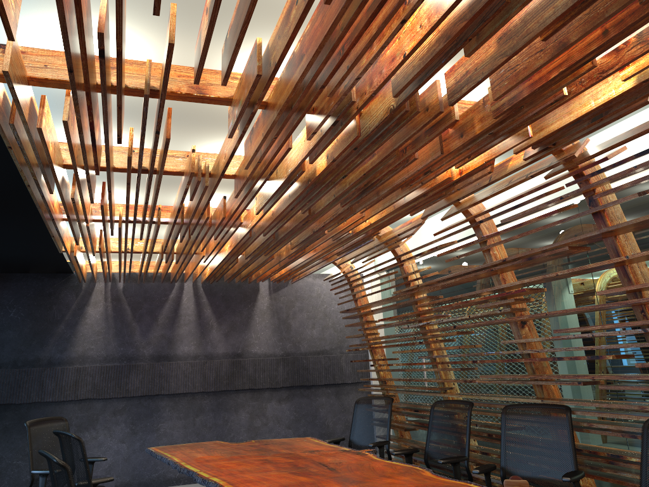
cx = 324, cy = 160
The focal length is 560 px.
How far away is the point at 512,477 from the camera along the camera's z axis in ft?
8.71

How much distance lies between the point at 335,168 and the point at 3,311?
649 centimetres

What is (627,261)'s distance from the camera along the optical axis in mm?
3659

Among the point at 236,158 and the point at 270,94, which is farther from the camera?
the point at 236,158

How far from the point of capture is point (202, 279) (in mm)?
8804

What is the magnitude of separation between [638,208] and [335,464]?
3440mm

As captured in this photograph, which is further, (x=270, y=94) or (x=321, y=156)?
(x=321, y=156)

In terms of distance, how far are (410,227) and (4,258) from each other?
201 inches

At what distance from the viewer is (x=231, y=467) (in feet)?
15.4

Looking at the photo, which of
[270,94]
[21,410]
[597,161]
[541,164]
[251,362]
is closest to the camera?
[270,94]

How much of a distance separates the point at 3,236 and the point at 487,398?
520cm

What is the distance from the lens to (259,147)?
3532 millimetres

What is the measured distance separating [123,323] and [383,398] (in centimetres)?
428

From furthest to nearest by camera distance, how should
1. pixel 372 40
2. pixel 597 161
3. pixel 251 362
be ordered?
pixel 251 362, pixel 597 161, pixel 372 40

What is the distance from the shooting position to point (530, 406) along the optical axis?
4.45 metres

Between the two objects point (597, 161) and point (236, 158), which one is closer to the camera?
point (597, 161)

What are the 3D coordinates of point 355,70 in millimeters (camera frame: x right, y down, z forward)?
(152, -445, 2749)

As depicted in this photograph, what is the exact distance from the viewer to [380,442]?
5750 millimetres

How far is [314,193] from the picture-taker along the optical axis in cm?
458

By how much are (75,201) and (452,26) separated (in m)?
3.44

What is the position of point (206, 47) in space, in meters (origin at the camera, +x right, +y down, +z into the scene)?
(-0.51, -0.49, 2.40)

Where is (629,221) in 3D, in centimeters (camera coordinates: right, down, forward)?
(194, 39, 354)

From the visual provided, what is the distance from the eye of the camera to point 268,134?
334 cm
